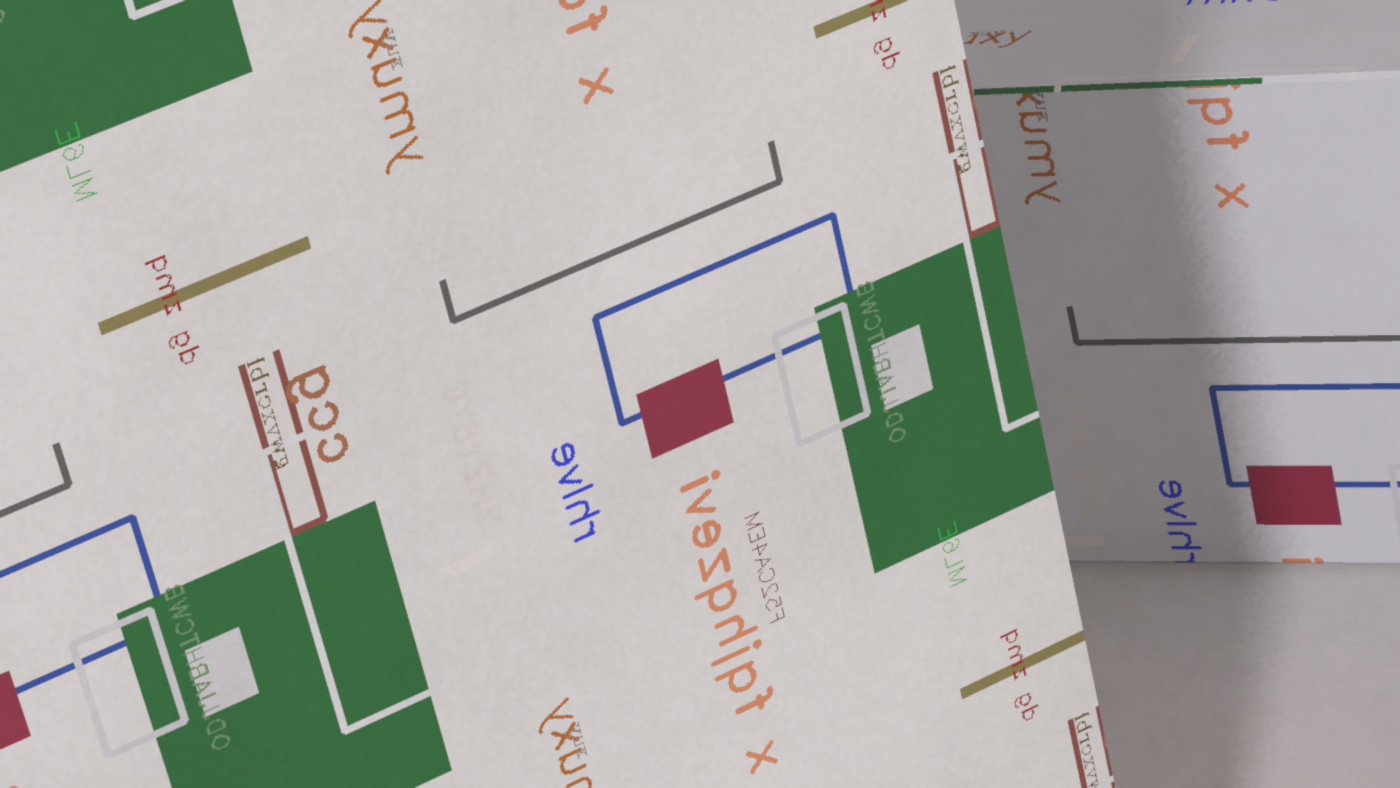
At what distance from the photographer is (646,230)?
1.422 ft

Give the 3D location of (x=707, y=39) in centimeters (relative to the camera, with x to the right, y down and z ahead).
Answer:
(0.1, -3.5, 43.0)

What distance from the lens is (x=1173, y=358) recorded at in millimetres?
617

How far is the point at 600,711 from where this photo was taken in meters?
0.45

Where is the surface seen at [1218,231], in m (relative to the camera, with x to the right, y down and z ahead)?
(0.071, -0.022, 0.605)

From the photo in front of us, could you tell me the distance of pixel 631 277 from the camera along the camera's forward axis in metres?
0.43

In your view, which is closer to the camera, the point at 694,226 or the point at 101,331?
the point at 101,331

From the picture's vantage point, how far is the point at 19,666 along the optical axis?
0.42 metres

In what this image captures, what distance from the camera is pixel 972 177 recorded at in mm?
449

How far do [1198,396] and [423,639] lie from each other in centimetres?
20.9

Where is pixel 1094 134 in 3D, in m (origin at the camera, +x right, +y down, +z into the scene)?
(0.054, -0.036, 0.604)

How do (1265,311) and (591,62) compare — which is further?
(1265,311)

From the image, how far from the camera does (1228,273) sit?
0.61 meters

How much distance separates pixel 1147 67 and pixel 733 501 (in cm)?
17.3

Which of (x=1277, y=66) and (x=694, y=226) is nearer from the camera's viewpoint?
(x=694, y=226)

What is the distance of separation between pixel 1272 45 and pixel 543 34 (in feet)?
0.66

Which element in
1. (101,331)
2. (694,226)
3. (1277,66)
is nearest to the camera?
(101,331)

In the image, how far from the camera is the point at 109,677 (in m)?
0.42

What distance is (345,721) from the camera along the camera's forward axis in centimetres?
43.5

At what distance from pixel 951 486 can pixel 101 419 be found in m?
0.10

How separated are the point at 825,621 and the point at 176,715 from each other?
72 millimetres

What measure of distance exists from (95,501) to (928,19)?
0.10m

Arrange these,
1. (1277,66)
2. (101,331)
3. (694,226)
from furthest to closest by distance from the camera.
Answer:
(1277,66), (694,226), (101,331)
